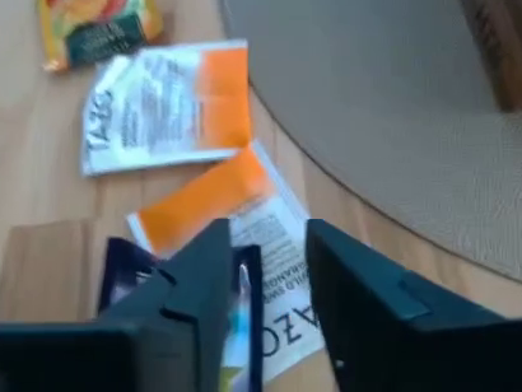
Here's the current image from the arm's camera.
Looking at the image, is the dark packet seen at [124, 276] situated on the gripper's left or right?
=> left
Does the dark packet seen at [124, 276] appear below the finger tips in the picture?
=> yes
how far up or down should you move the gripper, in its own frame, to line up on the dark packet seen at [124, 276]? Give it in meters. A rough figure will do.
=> down by 0.04
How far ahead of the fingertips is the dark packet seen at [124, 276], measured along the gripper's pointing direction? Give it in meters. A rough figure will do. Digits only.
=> 0.04
